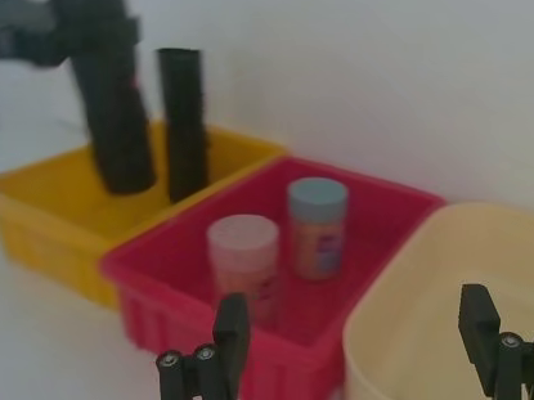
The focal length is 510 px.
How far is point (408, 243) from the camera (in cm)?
37.5
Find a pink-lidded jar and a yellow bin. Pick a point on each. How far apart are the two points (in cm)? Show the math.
Pink-lidded jar: at (245, 242), depth ≈ 35.0 cm
Yellow bin: at (58, 221), depth ≈ 38.1 cm
Offset in the image plane ≈ 14.8 cm
Depth offset = 38.1 - 35.0 = 3.1 cm
Total distance = √(offset in the image plane² + depth offset²) = √(14.8² + 3.1²) = 15.1 cm
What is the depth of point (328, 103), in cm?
50.6
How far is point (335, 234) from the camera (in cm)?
42.8
